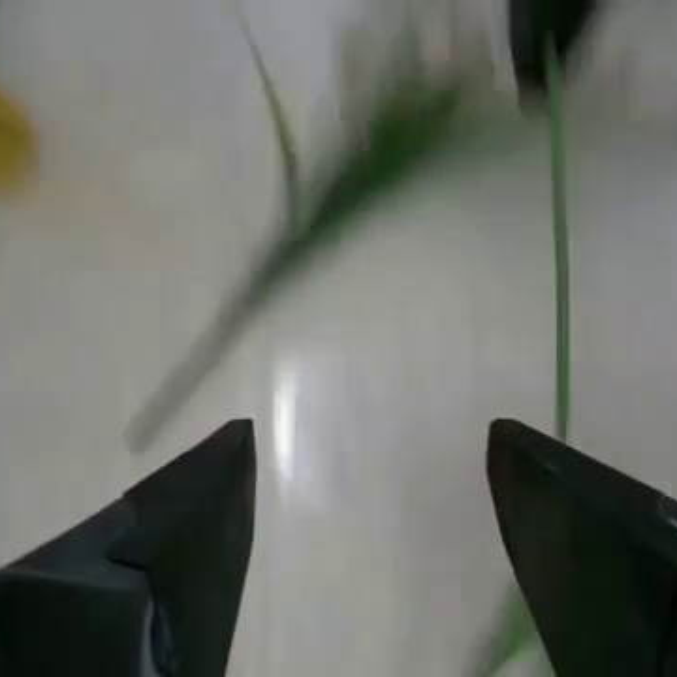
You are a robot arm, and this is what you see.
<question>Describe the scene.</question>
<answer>Two dark gripper fingers reach in from the bottom corners over a pale, shiny surface. Blurry green plant-like stalks lie across it, one diagonal and one nearly vertical on the right. A yellow object is partly visible at the left edge, and something black is at the top right.</answer>
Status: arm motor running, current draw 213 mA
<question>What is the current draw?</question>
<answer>The current draw is 213 mA.</answer>
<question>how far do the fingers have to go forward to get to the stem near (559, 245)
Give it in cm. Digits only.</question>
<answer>22.0</answer>
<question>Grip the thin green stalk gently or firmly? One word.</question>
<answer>Gently</answer>
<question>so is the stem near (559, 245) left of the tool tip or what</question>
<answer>no</answer>
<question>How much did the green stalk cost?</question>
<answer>Can't tell from the photo.</answer>
